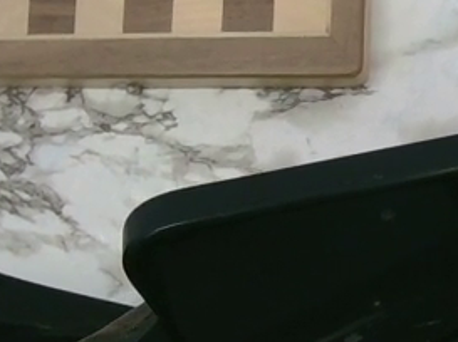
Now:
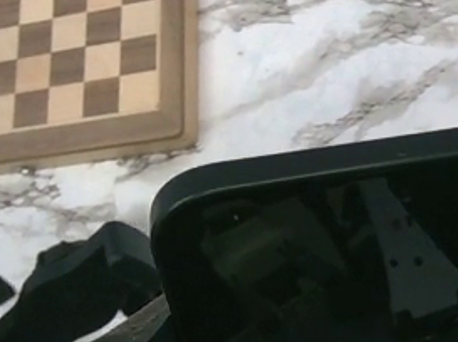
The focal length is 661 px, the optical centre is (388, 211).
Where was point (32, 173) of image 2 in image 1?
[140, 92]
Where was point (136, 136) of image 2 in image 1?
[295, 68]
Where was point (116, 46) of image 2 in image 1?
out of view
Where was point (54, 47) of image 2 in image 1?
out of view
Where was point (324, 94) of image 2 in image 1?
out of view
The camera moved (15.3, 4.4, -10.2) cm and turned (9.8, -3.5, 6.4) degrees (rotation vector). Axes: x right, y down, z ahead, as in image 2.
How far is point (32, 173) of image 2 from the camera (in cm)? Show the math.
Match in image 1: (140, 92)
Lens distortion: small
Corrected for the turn = (140, 92) rotated by (-9.8, 3.5, -6.4) degrees = (183, 232)
Shift in x = 183 − 32 = 151 px
Pixels from centre = 183 − 388 = -205 px
Depth = (focal length × move right − pixels from centre × move ahead) ÷ shift = (661 × 15.3 − (-205) × (-10.2)) ÷ 151 = (10113.3 − 2091) ÷ 151 = 8022.3 ÷ 151 = 53.1 cm
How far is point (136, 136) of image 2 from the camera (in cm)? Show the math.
Match in image 1: (295, 68)
Lens distortion: small
Corrected for the turn = (295, 68) rotated by (-9.8, 3.5, -6.4) degrees = (329, 192)
Shift in x = 329 − 136 = 193 px
Pixels from centre = 329 − 388 = -59 px
Depth = (focal length × move right − pixels from centre × move ahead) ÷ shift = (661 × 15.3 − (-59) × (-10.2)) ÷ 193 = (10113.3 − 601.8) ÷ 193 = 9511.5 ÷ 193 = 49.3 cm
